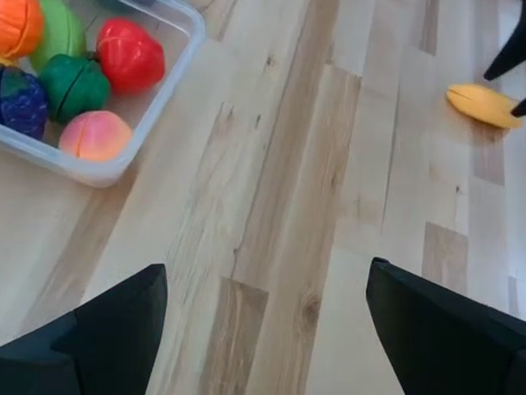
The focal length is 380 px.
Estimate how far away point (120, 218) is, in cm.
29.4
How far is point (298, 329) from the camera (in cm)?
29.1
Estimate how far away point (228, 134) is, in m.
0.346
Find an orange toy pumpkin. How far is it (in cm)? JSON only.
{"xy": [6, 19], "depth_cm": 25.6}
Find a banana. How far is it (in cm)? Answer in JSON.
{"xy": [485, 105], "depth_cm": 40.0}
